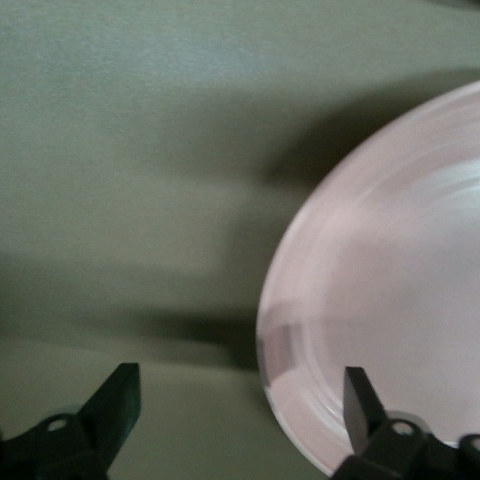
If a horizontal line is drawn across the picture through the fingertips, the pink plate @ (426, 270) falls above it.
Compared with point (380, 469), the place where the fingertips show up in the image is higher.
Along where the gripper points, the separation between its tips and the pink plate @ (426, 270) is 0.5cm.
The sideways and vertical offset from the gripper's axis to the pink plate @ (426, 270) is 7.9cm to the right and 5.1cm up.
